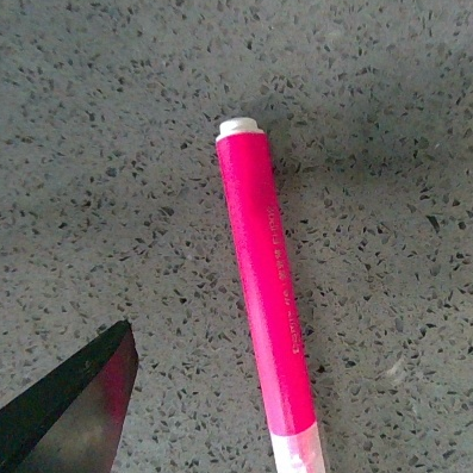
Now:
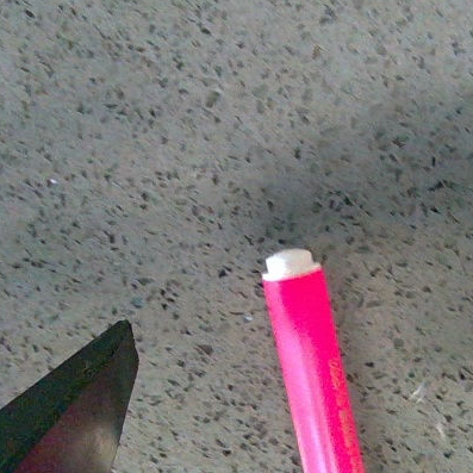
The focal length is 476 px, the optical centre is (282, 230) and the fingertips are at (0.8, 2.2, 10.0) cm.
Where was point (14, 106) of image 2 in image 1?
[12, 4]
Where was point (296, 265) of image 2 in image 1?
[243, 128]
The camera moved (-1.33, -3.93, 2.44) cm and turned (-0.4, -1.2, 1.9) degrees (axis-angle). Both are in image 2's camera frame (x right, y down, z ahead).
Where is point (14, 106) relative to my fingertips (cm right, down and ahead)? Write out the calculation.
Same point in image 1: (12, 4)
Lens distortion: small
With the camera's turn undone = (12, 4) rotated by (0.4, 1.2, -1.9) degrees = (17, 11)
Disparity in y = 11 - 106 = -95 px
Pixels from centre = 11 - 230 = -219 px
Depth = (focal length · move down - pixels from centre · move ahead) / disparity = (476 · (-3.93) - (-219) · 2.44) / (-95) = (-1870.68 - (-534.36)) / (-95) = -1336.32 / (-95) = 14.1 cm
Right of the camera = (x - centre x) · depth / focal length = (14 - 282) · 14.1 / 476 = -7.9 cm
Down from the camera = (y - centre y) · depth / focal length = (106 - 230) · 14.1 / 476 = -3.7 cm
From the fingertips = (right, down, depth) - fingertips = (-7.9, -3.7, 14.1) - (0.8, 2.2, 10.0) = (-8.7, -5.9, 4.1) cm
Would the fingertips close on that exact spot? no
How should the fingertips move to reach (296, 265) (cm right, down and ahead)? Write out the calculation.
Same point in image 1: (243, 128)
Lens distortion: small
With the camera's turn undone = (243, 128) rotated by (0.4, 1.2, -1.9) degrees = (250, 126)
Disparity in y = 126 - 265 = -139 px
Pixels from centre = 126 - 230 = -104 px
Depth = (focal length · move down - pixels from centre · move ahead) / disparity = (476 · (-3.93) - (-104) · 2.44) / (-139) = (-1870.68 - (-253.76)) / (-139) = -1616.92 / (-139) = 11.6 cm
Right of the camera = (x - centre x) · depth / focal length = (296 - 282) · 11.6 / 476 = 0.3 cm
Down from the camera = (y - centre y) · depth / focal length = (265 - 230) · 11.6 / 476 = 0.9 cm
From the fingertips = (right, down, depth) - fingertips = (0.3, 0.9, 11.6) - (0.8, 2.2, 10.0) = (-0.5, -1.3, 1.6) cm
Would the fingertips close on that exact spot? no
